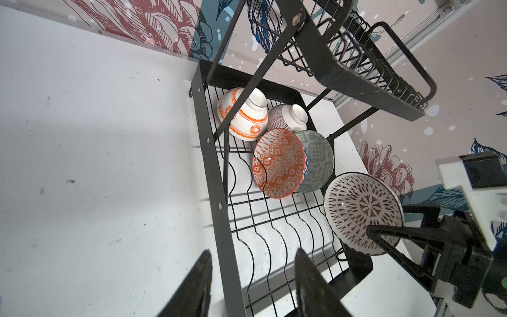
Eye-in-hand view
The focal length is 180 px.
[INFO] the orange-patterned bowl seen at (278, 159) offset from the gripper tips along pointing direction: 10 inches
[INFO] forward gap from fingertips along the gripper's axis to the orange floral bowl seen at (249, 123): 10 inches
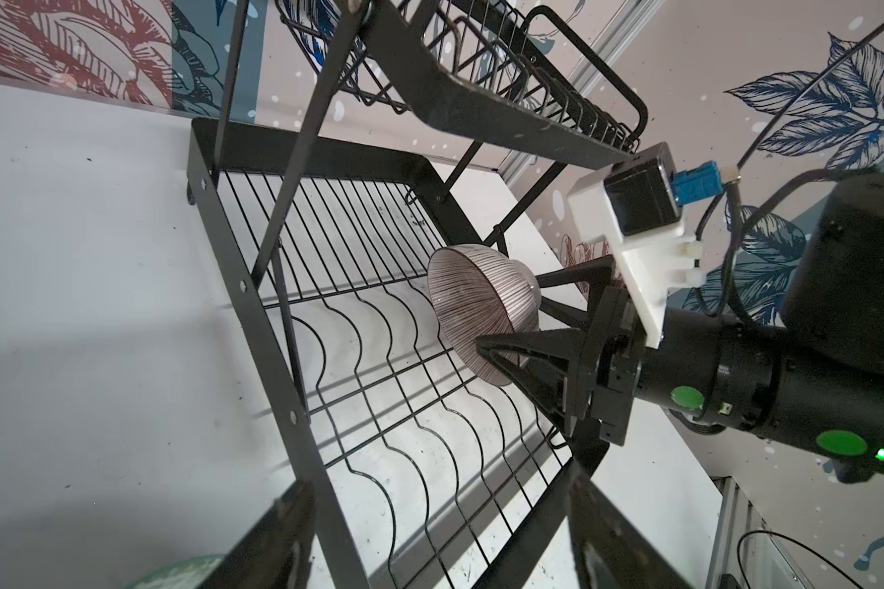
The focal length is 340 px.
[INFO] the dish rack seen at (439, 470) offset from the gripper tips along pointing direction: 6 inches
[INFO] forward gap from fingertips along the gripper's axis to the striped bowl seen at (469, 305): 7 inches
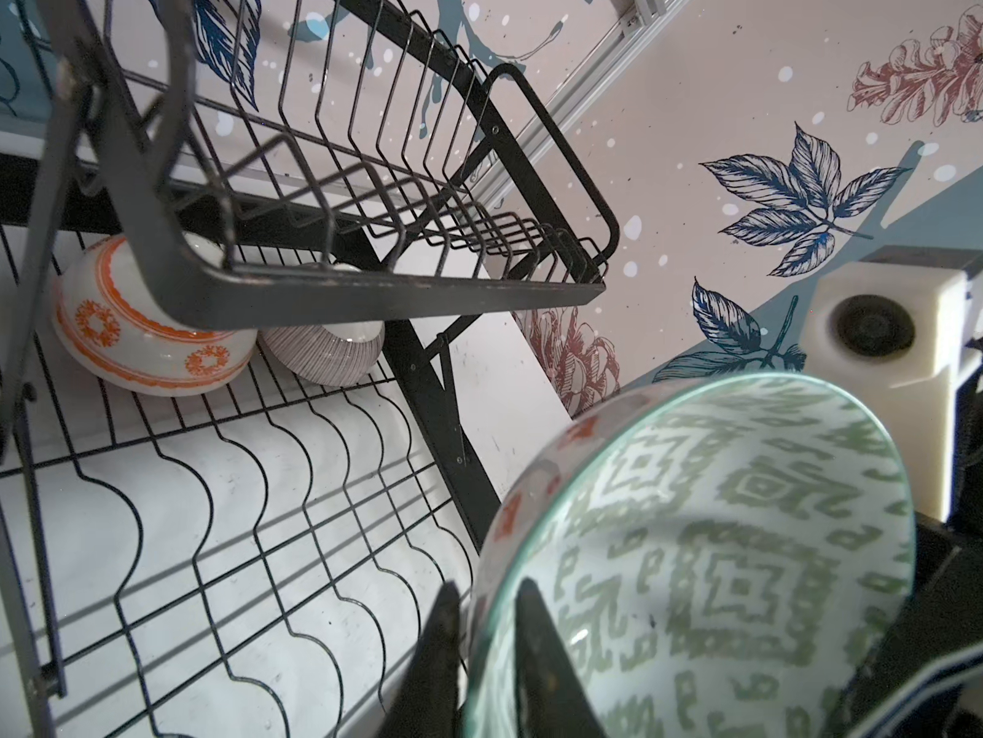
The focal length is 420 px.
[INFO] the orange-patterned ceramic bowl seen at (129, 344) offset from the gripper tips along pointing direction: 6 inches
